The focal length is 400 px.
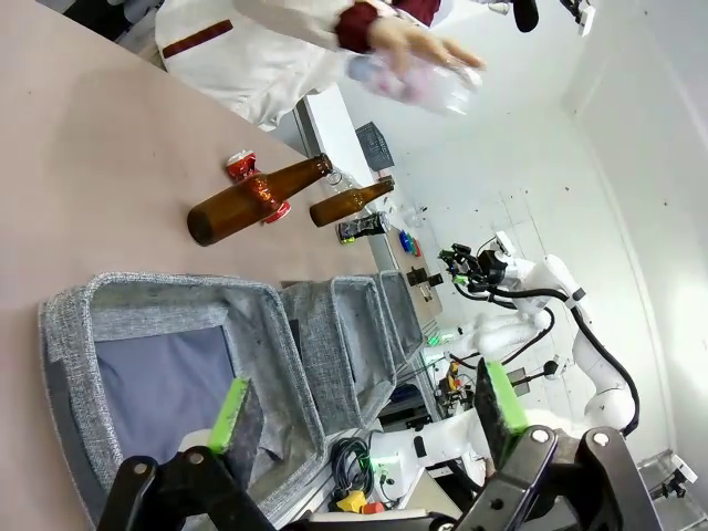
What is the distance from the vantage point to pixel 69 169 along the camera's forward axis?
1.022 ft

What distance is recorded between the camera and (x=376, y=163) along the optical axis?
2482 mm

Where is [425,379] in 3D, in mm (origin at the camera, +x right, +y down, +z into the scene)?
(380, 579, 2079)

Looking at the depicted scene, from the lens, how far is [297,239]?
2.529 feet

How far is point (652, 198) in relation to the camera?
7.676ft

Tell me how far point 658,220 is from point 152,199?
10.372 ft

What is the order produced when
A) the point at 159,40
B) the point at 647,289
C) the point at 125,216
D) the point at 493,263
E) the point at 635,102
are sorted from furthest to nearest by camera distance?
1. the point at 647,289
2. the point at 635,102
3. the point at 493,263
4. the point at 159,40
5. the point at 125,216

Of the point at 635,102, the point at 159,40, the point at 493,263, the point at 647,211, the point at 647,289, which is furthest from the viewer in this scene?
the point at 647,289

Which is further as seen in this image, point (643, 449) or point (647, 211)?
point (643, 449)

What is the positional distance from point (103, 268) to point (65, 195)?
8.0cm

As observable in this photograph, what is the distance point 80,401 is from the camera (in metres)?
0.215

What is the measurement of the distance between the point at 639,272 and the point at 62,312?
13.068ft

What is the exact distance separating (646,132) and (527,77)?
41.05 inches

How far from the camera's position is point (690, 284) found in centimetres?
214.4

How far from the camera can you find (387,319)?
0.881 meters

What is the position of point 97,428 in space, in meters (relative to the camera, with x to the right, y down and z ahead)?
(-0.164, 0.101, 0.207)

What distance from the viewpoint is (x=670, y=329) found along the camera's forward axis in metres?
2.681

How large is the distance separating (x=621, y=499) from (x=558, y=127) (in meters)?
3.981

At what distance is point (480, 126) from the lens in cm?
349.4

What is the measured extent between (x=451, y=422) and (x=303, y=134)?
106.4 centimetres

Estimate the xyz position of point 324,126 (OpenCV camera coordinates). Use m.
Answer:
(-0.106, -0.519, 1.375)

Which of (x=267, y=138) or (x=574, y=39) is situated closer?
(x=267, y=138)

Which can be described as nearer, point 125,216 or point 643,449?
point 125,216
